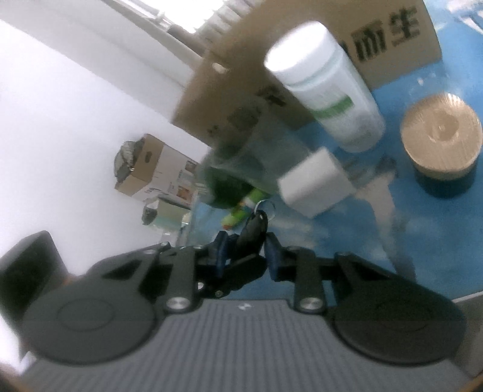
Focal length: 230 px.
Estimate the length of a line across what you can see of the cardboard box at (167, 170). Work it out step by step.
Physical size: about 38.2 cm
Opposite edges: (151, 198), (178, 151)
Size in pixels = sqrt((178 - 151)^2 + (198 - 151)^2) = 54 px
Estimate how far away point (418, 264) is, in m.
0.12
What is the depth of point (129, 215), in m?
1.63
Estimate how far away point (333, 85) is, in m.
0.13
